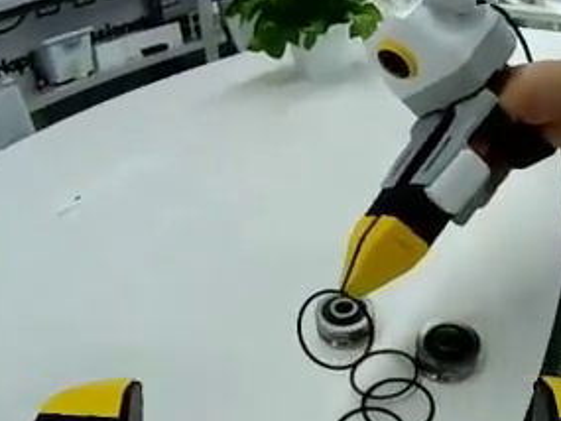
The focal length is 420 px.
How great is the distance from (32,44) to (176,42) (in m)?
0.983

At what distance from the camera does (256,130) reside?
680 millimetres

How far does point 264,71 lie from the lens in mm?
1102

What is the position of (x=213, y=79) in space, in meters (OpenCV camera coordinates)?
(-0.196, -0.361, 1.119)

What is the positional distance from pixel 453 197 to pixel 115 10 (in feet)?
9.684

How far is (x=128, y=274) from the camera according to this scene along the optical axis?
0.387m

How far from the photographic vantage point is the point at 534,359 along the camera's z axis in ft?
0.738

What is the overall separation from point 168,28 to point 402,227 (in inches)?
107.07

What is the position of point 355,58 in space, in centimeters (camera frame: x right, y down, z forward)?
(20.2, -43.3, 111.1)

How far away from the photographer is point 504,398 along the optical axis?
20.9 centimetres

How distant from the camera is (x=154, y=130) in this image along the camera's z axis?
0.783 metres

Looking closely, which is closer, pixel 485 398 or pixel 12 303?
pixel 485 398

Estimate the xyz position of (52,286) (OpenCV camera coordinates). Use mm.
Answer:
(-244, 79, 388)

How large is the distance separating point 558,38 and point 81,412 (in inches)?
69.53

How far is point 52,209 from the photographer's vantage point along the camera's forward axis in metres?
0.550

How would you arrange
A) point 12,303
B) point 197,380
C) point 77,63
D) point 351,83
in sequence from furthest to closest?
point 77,63 → point 351,83 → point 12,303 → point 197,380

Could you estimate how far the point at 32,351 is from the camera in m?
0.309

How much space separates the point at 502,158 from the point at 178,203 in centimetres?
37.7

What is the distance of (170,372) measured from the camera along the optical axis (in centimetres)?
27.7

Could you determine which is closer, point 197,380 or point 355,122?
point 197,380

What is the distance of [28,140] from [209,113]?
21.19 inches

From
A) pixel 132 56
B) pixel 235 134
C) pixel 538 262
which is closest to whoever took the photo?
pixel 538 262
